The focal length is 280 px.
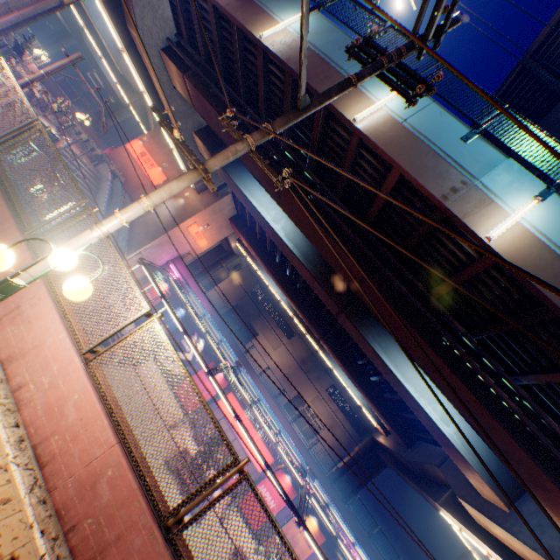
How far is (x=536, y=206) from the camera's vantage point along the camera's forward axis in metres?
7.34

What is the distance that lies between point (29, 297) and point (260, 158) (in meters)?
4.38

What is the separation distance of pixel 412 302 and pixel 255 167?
9.30m

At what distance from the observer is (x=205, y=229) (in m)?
29.6

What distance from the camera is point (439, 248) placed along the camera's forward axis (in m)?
8.82

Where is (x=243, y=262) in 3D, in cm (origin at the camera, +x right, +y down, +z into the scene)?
(-747, -369, 5762)

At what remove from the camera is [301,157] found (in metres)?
12.4

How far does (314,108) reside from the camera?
480 centimetres

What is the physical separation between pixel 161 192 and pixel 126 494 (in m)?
4.14

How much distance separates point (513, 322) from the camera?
7.62 feet

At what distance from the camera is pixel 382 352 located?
14.8m

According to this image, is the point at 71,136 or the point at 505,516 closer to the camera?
the point at 505,516

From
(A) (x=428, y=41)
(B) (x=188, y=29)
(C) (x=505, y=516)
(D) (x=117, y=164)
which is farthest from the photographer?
(D) (x=117, y=164)

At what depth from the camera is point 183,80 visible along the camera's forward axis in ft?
49.1

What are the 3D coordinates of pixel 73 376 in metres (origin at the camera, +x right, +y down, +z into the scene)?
(-3.01, 1.41, 4.09)

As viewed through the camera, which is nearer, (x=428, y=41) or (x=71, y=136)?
(x=428, y=41)

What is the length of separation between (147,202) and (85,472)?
378cm

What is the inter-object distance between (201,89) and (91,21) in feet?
65.1

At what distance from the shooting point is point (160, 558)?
3359 mm

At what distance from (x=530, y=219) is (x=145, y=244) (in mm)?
26824

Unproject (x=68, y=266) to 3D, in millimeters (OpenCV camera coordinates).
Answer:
(-2500, -160, 3312)

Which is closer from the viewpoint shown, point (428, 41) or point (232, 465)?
point (232, 465)

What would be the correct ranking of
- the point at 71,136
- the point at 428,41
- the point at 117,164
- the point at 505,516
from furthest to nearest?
1. the point at 117,164
2. the point at 71,136
3. the point at 505,516
4. the point at 428,41
